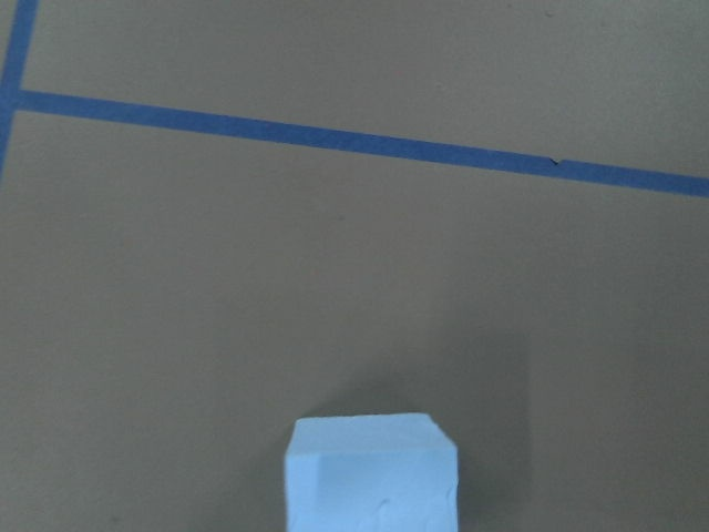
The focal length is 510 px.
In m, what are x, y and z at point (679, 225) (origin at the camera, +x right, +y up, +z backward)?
(0.159, 0.021, -0.251)

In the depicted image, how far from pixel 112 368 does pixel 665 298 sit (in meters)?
0.262

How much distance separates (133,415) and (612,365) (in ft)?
0.731

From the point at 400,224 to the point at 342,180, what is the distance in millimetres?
35

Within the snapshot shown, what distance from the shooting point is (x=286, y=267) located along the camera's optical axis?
241 millimetres

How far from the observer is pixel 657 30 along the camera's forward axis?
0.259 m

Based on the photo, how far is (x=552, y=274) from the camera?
0.807 feet

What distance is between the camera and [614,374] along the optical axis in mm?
243

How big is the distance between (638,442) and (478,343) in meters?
0.088

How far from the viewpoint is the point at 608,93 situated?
255mm

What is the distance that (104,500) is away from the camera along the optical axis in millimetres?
228

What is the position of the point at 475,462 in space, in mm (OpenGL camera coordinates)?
(56, -89, -236)

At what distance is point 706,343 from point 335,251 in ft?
0.602

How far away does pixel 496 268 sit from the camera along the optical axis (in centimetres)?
24.5

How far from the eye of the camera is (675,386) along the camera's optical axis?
243 mm

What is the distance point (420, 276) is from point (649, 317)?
112 mm

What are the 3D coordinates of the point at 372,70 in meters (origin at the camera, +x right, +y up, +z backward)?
(0.009, 0.097, -0.251)

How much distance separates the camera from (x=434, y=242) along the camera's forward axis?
0.804ft
